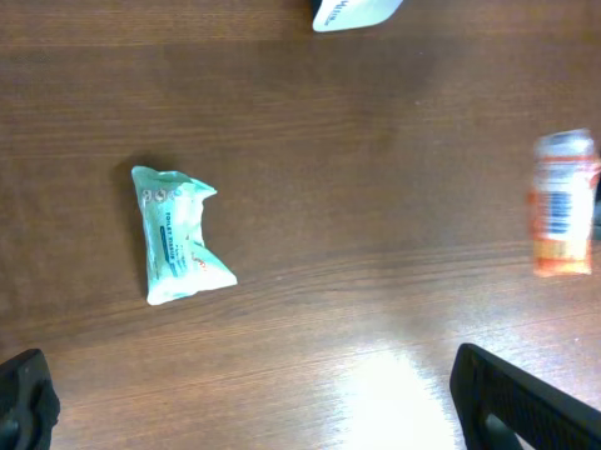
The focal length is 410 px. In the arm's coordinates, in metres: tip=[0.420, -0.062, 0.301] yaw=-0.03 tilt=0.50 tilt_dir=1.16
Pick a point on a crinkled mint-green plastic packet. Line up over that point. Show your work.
Crinkled mint-green plastic packet: pixel (187, 270)
Going straight down, the gripper lands at: (192, 265)
Offset right in the picture ≈ -0.004 m
Offset up in the picture ≈ -0.005 m
Picture right, in the arm's axes = (cos(yaw), sin(yaw)) = (cos(-0.03), sin(-0.03)) = (1.000, -0.030)
Picture up, in the arm's axes = (-sin(yaw), cos(yaw)) = (0.030, 1.000)
Move = offset right × picture right + offset up × picture up = -0.004 × (1.000, -0.030) + (-0.005) × (0.030, 1.000) = (-0.004, -0.005) m
Goal = tip + move = (0.420, -0.062) + (-0.004, -0.005) = (0.416, -0.067) m
Length of the move = √((-0.004)² + (-0.005)²) = 0.006 m
Lined up before the move (within 0.02 m)? 0.006 < 0.02, so yes
